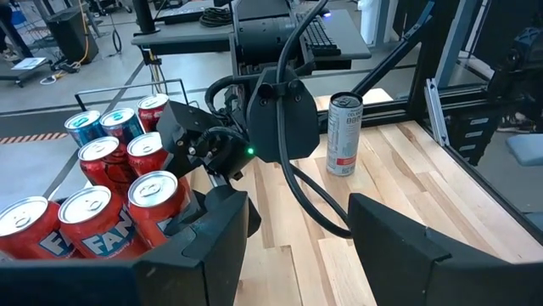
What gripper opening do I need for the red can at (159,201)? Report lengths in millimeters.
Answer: My estimate is 62 mm.
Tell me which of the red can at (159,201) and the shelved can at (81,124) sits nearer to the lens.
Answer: Should be the red can.
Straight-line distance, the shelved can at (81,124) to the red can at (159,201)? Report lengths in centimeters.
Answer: 23.4 cm
